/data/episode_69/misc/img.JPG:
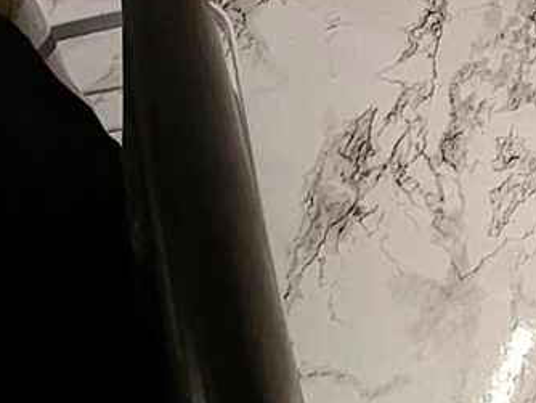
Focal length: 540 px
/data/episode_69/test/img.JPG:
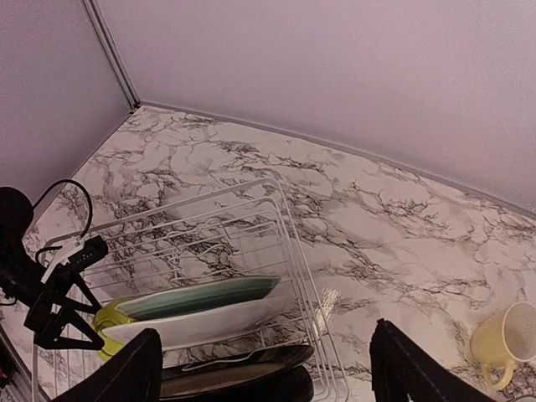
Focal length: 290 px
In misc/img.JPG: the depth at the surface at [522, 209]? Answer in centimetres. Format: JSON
{"value_cm": 28.8}

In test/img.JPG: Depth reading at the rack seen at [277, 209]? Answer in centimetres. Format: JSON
{"value_cm": 50.7}

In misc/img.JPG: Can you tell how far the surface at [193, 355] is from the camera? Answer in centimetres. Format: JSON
{"value_cm": 6.7}

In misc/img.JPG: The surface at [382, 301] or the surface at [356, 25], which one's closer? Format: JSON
{"value": "surface at [382, 301]"}

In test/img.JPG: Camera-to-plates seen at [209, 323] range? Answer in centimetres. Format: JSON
{"value_cm": 20.9}

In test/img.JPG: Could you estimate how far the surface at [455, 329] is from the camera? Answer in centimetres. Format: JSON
{"value_cm": 33.5}

